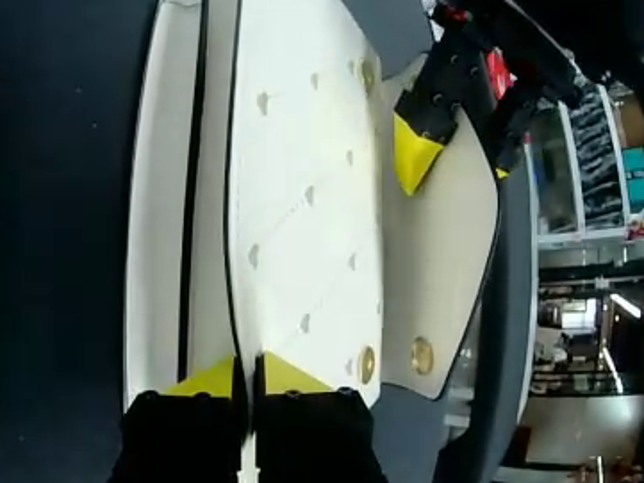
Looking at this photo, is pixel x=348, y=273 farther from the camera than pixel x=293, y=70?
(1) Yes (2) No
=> (1) Yes
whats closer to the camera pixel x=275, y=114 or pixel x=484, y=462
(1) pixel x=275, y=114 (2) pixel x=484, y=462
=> (1) pixel x=275, y=114
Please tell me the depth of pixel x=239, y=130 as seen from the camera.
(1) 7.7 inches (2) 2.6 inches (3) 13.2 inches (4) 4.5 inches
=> (4) 4.5 inches
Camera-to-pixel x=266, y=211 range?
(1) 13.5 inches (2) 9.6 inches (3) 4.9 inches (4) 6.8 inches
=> (3) 4.9 inches
